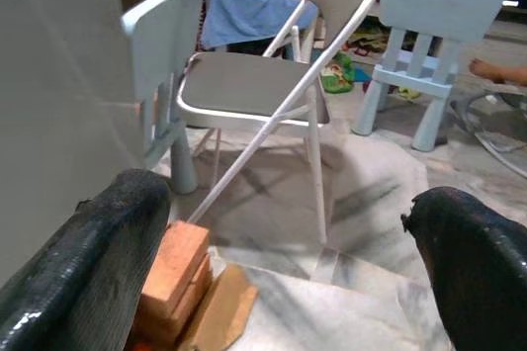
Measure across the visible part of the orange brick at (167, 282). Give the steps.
Real size ≈ 21.1 cm
Edge pixels: (153, 316), (193, 225)
Size in pixels = √((193 − 153)² + (316 − 225)²) = 99 px
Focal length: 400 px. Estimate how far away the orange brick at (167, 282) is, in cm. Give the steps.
Depth = focal length × real size / size in pixels = 400 × 21.1 / 99 = 85.3 cm
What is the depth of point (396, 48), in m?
1.423
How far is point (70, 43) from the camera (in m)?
0.478
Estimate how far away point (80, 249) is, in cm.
6.4
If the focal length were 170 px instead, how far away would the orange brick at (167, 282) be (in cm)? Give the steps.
Depth = focal length × real size / size in pixels = 170 × 21.1 / 99 = 36.2 cm
